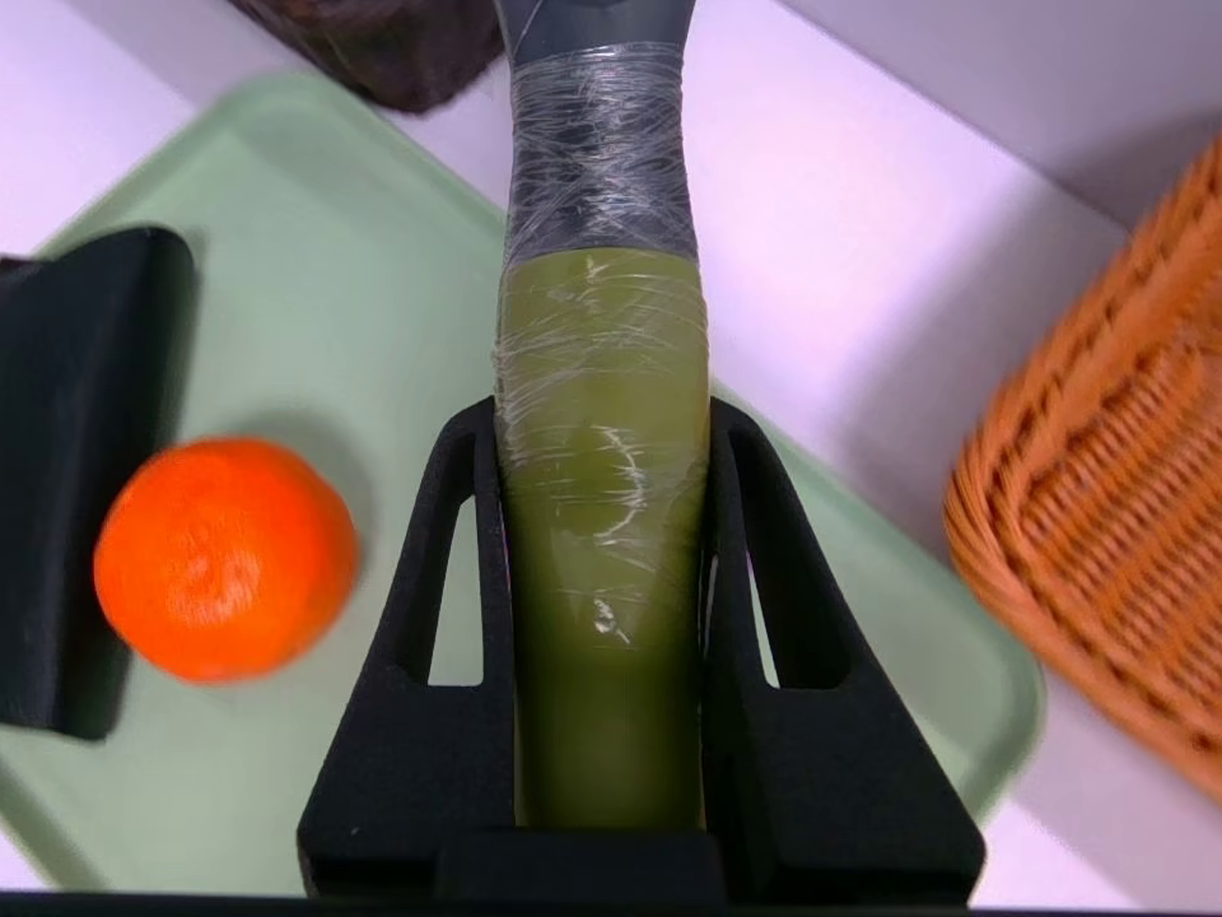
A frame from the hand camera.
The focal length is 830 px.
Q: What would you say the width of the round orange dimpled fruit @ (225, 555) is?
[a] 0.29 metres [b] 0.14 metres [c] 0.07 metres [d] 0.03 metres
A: [c] 0.07 metres
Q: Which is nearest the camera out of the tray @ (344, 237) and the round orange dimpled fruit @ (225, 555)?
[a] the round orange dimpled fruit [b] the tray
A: [a] the round orange dimpled fruit
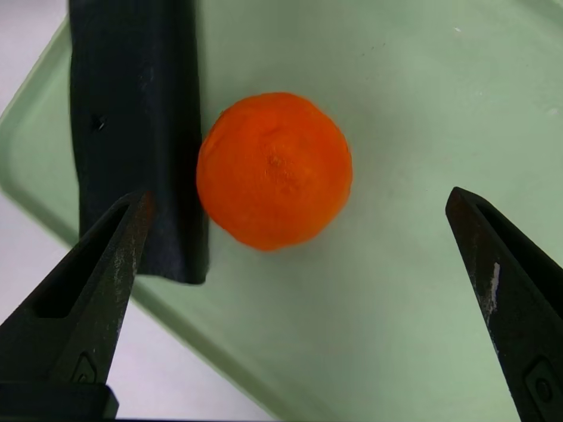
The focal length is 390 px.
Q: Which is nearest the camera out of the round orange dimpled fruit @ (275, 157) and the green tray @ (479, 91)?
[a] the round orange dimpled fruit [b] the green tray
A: [a] the round orange dimpled fruit
